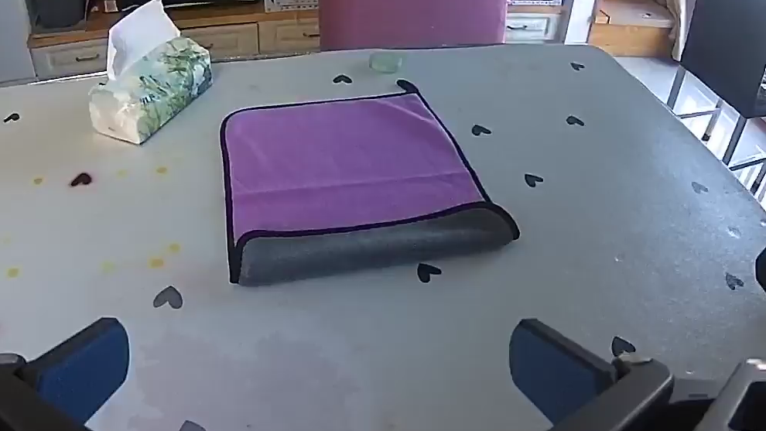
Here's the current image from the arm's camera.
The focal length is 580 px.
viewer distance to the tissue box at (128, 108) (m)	0.704
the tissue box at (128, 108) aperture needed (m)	0.090
